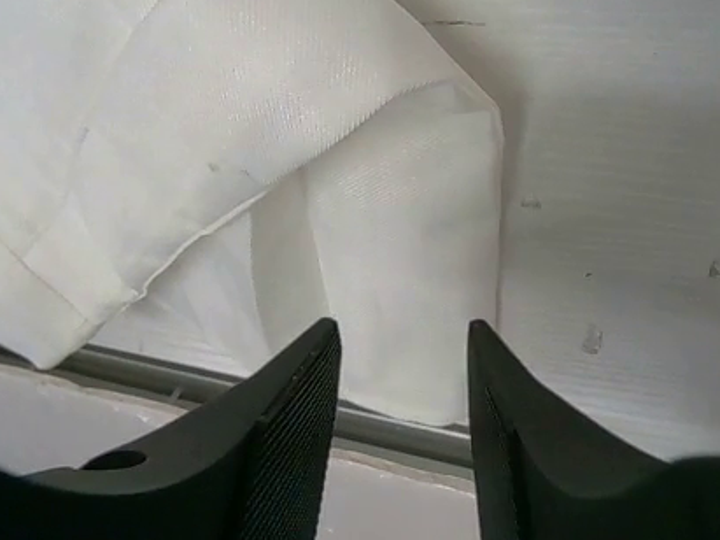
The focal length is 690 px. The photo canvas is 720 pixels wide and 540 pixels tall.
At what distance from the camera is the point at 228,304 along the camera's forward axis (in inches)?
10.02

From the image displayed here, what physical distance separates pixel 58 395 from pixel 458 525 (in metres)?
0.221

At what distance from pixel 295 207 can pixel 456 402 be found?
9.3cm

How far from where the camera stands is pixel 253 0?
14.7 centimetres

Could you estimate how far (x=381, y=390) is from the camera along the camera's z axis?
0.256 meters

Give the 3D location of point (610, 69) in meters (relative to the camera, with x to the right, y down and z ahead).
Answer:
(0.056, -0.045, 0.149)

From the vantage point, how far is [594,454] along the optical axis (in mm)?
76

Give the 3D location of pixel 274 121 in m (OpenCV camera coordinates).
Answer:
(-0.018, -0.032, 0.151)

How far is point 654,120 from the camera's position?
0.151 metres

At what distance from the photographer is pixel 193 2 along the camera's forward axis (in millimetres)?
152

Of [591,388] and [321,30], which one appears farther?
[591,388]

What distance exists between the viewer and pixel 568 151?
0.166 m

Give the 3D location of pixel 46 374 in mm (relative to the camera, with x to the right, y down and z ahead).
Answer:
(-164, 55, 379)

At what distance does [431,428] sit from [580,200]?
12.9cm

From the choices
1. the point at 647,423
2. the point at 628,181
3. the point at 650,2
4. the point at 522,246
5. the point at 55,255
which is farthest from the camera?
the point at 55,255

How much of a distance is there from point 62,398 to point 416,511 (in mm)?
200

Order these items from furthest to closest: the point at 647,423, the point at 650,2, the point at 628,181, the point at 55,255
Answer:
the point at 55,255 > the point at 647,423 > the point at 628,181 > the point at 650,2

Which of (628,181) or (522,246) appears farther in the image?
(522,246)

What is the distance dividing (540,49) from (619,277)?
6.8 centimetres

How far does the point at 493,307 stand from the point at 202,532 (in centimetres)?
15.6

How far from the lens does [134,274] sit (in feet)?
0.763

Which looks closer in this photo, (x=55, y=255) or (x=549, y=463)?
(x=549, y=463)

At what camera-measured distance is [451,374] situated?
0.766 feet
